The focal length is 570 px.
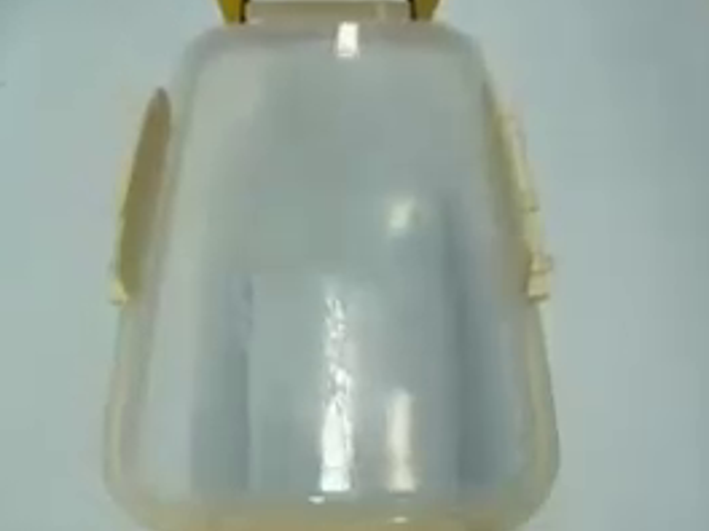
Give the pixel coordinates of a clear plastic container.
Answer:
(331, 280)

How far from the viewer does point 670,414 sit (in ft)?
0.742

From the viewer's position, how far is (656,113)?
1.015 ft

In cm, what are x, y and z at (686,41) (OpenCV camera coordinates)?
(24.4, -16.4, 34.3)

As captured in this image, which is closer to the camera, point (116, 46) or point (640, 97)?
point (640, 97)

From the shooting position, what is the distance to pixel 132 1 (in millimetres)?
402

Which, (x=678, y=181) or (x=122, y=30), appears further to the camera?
(x=122, y=30)

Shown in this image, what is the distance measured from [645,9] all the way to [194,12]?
341 mm

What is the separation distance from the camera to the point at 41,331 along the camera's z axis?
0.266 m

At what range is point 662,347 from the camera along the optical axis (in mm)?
241

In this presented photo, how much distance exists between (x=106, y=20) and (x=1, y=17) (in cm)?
14.4

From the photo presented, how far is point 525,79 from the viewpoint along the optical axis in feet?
1.071

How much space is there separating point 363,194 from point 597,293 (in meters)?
0.133

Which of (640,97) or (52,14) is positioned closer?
(640,97)

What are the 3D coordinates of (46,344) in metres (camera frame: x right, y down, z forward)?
(-0.158, 0.041, 0.262)

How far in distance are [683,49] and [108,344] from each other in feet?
1.360

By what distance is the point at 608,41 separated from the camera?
342 millimetres

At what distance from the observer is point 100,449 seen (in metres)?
0.235
